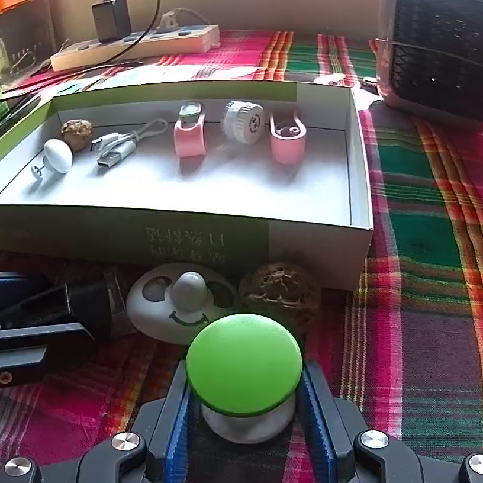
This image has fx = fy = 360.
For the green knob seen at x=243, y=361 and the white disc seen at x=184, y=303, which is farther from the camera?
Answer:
the white disc
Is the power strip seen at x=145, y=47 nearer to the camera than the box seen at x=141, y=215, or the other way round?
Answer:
the box
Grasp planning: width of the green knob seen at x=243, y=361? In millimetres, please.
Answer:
31 millimetres
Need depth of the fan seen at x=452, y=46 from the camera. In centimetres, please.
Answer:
19.5 centimetres
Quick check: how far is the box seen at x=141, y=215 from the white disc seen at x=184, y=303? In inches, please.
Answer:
1.6 inches
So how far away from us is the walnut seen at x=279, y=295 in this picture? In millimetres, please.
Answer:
123 millimetres
